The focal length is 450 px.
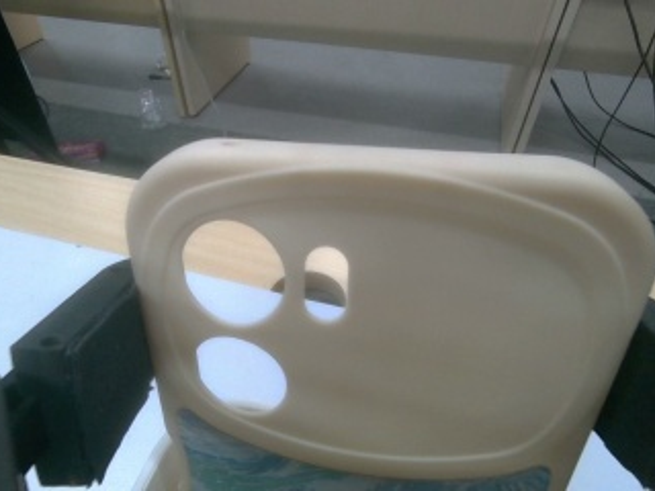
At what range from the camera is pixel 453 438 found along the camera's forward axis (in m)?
0.080

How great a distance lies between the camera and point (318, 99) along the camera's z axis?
1818 mm

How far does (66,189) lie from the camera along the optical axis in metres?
0.364

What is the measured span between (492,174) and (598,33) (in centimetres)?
141.3

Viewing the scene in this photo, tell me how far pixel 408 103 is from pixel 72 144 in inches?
50.02

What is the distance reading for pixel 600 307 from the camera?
2.72 inches

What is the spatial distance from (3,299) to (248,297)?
148 mm

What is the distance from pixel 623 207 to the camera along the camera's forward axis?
6.4 cm

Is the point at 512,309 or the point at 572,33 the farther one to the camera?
the point at 572,33

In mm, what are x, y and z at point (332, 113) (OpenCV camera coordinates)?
(18, -514, 1734)

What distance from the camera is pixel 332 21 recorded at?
1.340 m

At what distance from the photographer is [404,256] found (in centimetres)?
6.8

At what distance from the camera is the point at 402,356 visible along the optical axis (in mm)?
75

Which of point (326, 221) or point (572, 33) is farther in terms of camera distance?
point (572, 33)

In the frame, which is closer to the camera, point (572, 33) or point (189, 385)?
point (189, 385)

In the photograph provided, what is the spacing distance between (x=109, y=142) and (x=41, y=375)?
1712 mm

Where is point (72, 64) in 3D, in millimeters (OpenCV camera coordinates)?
(-1195, -850, 2018)
